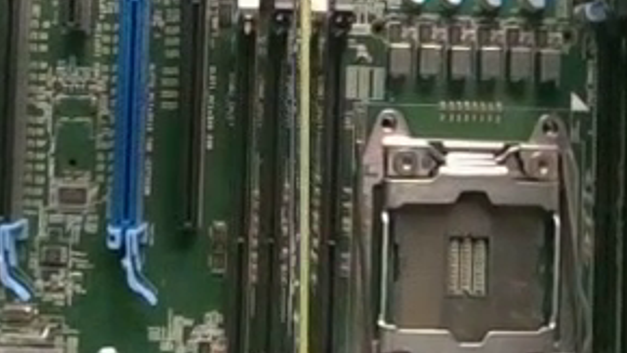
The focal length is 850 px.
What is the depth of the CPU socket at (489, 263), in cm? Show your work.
Physical span ≈ 7.8 cm
Opposite edges: (353, 262), (576, 265)
Span in the image = √((576 − 353)² + (265 − 262)²) = 223 px
Depth = focal length × physical span / span in the image = 850 × 7.8 / 223 = 29.7 cm
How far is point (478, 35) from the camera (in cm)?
29.8
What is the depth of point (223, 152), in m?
0.294
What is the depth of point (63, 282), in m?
0.290
